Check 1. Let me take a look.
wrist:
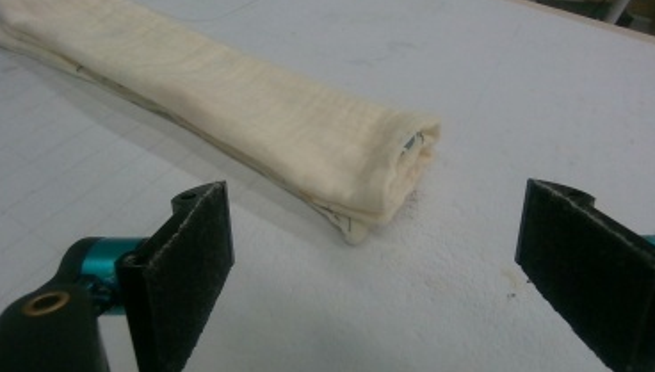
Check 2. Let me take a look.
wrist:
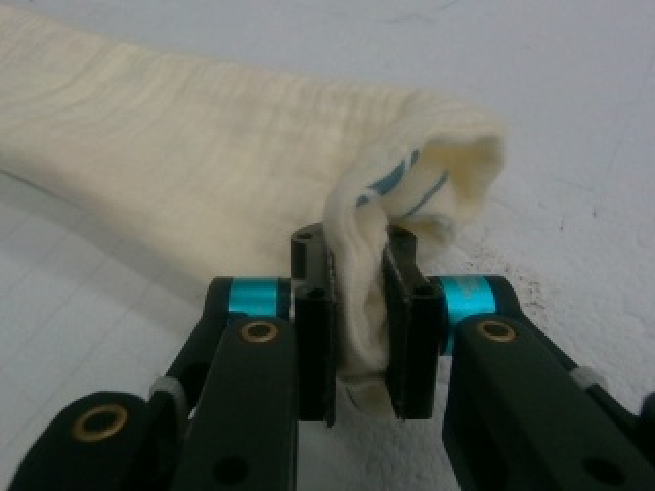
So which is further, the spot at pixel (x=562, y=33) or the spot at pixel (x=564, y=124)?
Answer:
spot at pixel (x=562, y=33)
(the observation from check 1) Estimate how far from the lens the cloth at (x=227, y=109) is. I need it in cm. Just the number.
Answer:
19.1
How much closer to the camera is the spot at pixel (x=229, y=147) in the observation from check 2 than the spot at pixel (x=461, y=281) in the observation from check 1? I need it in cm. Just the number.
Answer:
3.2
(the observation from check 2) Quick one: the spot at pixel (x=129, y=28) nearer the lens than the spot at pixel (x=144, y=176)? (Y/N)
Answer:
N.
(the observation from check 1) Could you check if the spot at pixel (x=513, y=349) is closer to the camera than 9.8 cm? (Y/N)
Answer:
N.
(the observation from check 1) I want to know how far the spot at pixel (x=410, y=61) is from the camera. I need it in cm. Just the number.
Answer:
28.0
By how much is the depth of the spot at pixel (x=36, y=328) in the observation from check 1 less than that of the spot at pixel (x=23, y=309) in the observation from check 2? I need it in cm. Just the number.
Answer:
6.9
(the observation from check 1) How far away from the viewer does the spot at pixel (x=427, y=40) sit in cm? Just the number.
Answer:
30.4
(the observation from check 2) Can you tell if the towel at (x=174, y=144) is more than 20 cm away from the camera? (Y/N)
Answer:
N.
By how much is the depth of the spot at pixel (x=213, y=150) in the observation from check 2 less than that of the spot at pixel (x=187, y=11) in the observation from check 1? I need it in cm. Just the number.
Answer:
18.1
